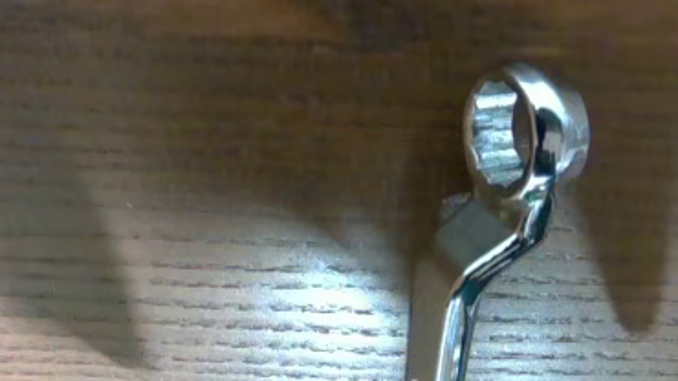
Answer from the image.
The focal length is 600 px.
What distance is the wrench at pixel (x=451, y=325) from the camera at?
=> 10.0 cm
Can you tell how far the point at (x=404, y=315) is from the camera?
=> 10.3 cm
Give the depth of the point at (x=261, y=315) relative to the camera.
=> 10.5 cm
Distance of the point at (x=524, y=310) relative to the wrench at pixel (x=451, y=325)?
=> 1.3 cm
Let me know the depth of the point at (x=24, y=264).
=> 10.4 cm
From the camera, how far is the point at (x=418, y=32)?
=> 8.5 cm
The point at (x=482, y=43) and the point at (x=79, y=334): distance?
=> 8.4 cm
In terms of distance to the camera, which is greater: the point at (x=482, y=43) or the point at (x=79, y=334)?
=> the point at (x=79, y=334)
